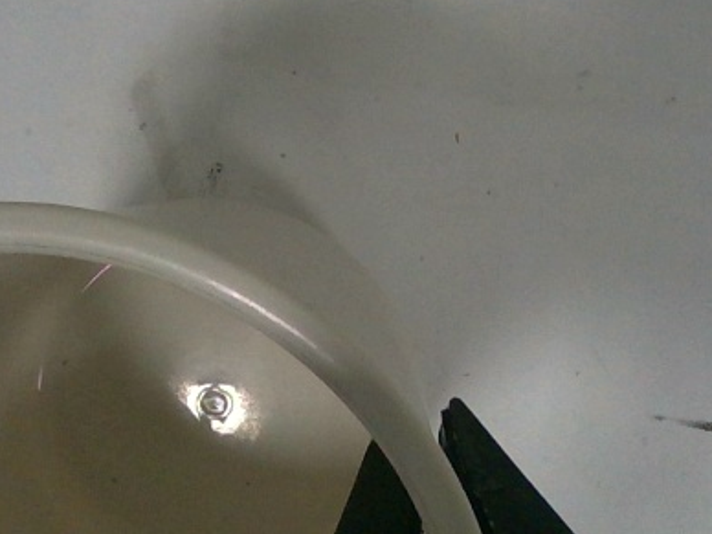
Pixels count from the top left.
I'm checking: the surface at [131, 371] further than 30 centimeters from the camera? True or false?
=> false
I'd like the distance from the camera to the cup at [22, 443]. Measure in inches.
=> 5.7 inches
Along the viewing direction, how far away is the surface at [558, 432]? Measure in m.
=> 0.163 meters
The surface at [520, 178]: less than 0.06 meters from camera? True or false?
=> false
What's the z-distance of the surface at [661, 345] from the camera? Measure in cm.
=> 16.1 centimeters
